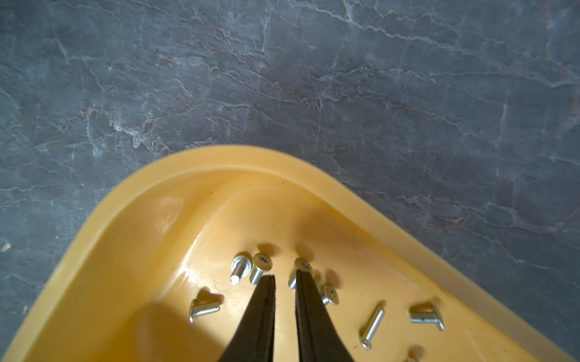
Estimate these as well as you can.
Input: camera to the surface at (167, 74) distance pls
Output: 117 mm
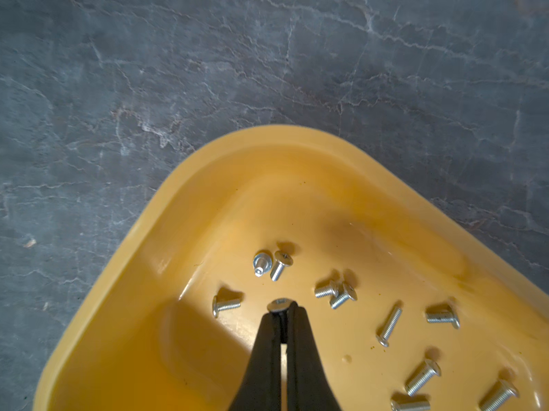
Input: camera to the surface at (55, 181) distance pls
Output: 152 mm
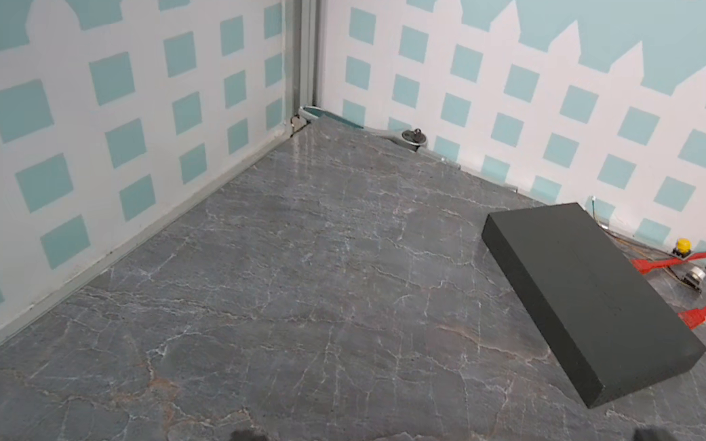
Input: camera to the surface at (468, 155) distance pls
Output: 493 mm
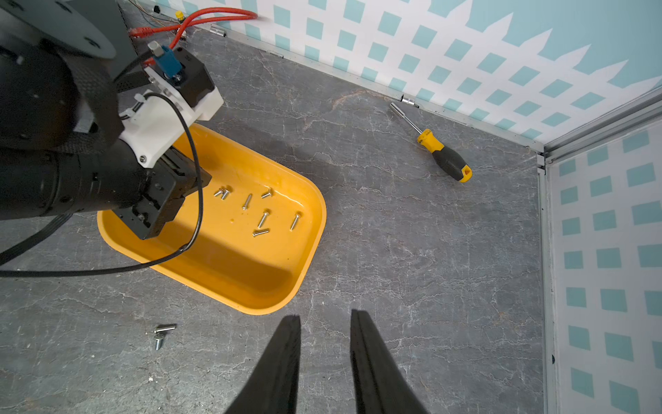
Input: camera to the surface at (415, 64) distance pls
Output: 435 mm
